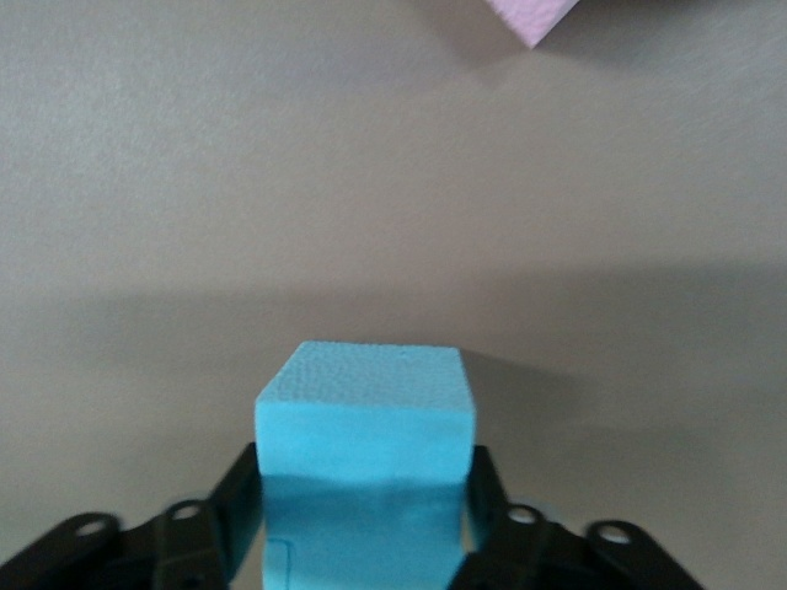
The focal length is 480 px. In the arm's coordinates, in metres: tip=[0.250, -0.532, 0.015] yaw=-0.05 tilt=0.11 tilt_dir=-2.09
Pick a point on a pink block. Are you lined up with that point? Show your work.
Pink block: at (531, 19)
Where the gripper would land: (367, 480)
Offset right in the picture ≈ 0.053 m
Offset up in the picture ≈ 0.147 m
Picture right, in the arm's axes = (cos(yaw), sin(yaw)) = (cos(-0.05), sin(-0.05)) = (0.999, -0.050)
Picture up, in the arm's axes = (-sin(yaw), cos(yaw)) = (0.050, 0.999)
Move = offset right * picture right + offset up * picture up = 0.053 * (0.999, -0.050) + 0.147 * (0.050, 0.999) = (0.060, 0.144) m
Target = tip + move = (0.250, -0.532) + (0.060, 0.144) = (0.310, -0.388) m
Distance to move = sqrt(0.060^2 + 0.144^2) = 0.156 m
Lined up (within 0.02 m)? 0.156 >= 0.02, so no
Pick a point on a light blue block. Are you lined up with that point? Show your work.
Light blue block: at (367, 424)
Where the gripper would land: (367, 480)
Offset right in the picture ≈ 0.005 m
Offset up in the picture ≈ 0.037 m
Picture right, in the arm's axes = (cos(yaw), sin(yaw)) = (cos(-0.05), sin(-0.05)) = (0.999, -0.050)
Picture up, in the arm's axes = (-sin(yaw), cos(yaw)) = (0.050, 0.999)
Move = offset right * picture right + offset up * picture up = 0.005 * (0.999, -0.050) + 0.037 * (0.050, 0.999) = (0.007, 0.037) m
Target = tip + move = (0.250, -0.532) + (0.007, 0.037) = (0.257, -0.495) m
Distance to move = sqrt(0.007^2 + 0.037^2) = 0.038 m
Lined up (within 0.02 m)? 0.038 >= 0.02, so no
